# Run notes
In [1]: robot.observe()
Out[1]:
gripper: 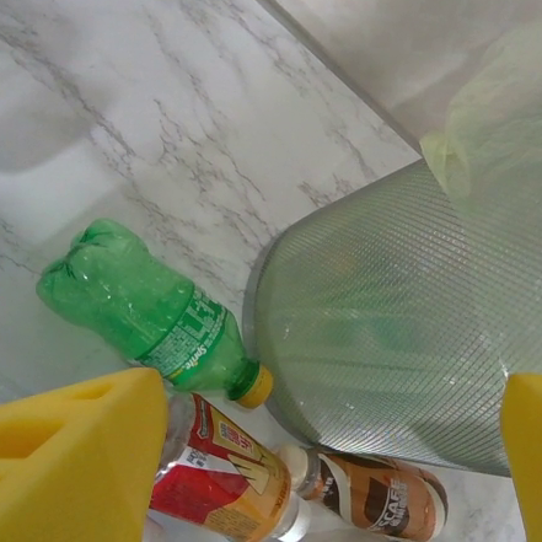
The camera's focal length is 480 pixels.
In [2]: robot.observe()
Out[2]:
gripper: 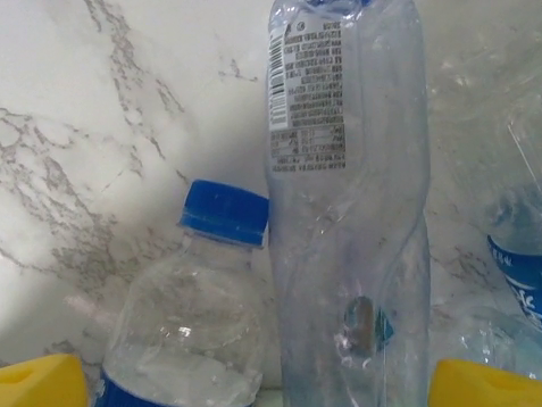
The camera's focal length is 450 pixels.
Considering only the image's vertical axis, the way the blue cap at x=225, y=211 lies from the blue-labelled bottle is up.
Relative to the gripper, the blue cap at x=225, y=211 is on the left.
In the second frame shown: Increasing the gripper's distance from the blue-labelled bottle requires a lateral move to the right.
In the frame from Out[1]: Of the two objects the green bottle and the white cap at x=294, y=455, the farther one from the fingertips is the white cap.
